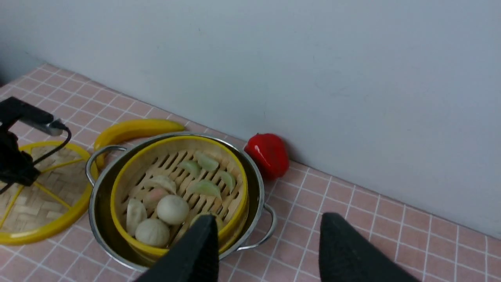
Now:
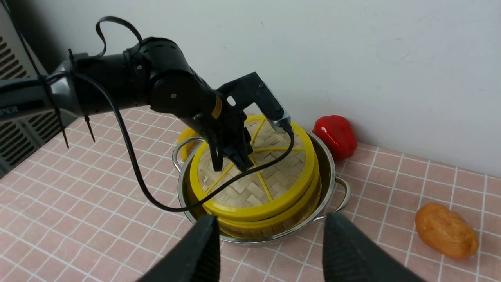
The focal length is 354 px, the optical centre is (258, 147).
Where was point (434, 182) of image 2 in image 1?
[357, 209]
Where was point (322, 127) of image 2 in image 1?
[255, 146]
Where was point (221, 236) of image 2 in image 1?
[136, 267]
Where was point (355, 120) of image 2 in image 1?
[289, 139]
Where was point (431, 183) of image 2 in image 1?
[354, 209]
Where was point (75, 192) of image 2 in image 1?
out of view
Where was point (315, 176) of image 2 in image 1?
[243, 202]
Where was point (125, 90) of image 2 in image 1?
moved
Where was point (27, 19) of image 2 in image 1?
out of view
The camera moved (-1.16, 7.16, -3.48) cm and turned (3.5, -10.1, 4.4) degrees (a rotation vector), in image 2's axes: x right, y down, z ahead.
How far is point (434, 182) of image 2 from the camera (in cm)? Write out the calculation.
In image 1: (357, 209)
Lens distortion: small
Corrected for the turn = (357, 209) rotated by (-3.5, 10.1, -4.4) degrees = (436, 226)
Disparity in y = 226 - 182 = 44 px
Pixels from centre = 226 - 147 = 79 px
Depth = (focal length * move down - pixels from centre * move ahead) / disparity = (354 * 7.16 - 79 * (-3.48)) / 44 = (2534.64 - (-274.92)) / 44 = 2809.56 / 44 = 63.9 cm
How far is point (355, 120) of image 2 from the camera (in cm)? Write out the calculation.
In image 1: (289, 139)
Lens distortion: small
Corrected for the turn = (289, 139) rotated by (-3.5, 10.1, -4.4) degrees = (354, 156)
Disparity in y = 156 - 120 = 36 px
Pixels from centre = 156 - 147 = 9 px
Depth = (focal length * move down - pixels from centre * move ahead) / disparity = (354 * 7.16 - 9 * (-3.48)) / 36 = (2534.64 - (-31.32)) / 36 = 2565.96 / 36 = 71.3 cm
